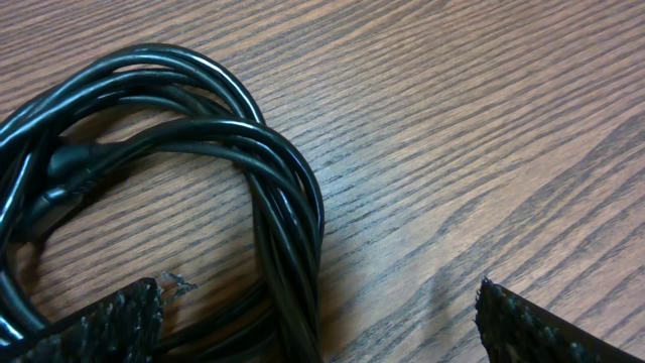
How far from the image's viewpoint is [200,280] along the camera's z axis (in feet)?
0.378

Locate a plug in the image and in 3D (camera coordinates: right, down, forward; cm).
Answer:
(61, 168), at (-8.2, -0.4, 10.2)

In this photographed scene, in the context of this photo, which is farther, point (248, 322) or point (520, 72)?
point (520, 72)

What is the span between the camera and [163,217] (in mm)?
118

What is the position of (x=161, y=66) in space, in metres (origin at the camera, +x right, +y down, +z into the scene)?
(-0.060, -0.043, 0.121)

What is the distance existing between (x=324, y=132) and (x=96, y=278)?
0.097 m

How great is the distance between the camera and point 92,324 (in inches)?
2.68

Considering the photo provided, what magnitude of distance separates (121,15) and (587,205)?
0.206 metres

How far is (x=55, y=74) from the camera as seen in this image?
0.127 m

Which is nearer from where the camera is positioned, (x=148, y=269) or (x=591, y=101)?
(x=148, y=269)

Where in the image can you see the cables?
[252, 172]

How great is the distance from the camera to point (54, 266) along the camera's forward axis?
11.3cm

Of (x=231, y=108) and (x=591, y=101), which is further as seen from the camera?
(x=591, y=101)

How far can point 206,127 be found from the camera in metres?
0.101

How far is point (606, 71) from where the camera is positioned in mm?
145

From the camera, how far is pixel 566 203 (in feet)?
0.428

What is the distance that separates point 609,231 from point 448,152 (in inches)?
2.79

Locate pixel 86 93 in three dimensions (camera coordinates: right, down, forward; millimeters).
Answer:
(-75, -28, 102)

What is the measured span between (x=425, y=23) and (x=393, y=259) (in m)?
0.103
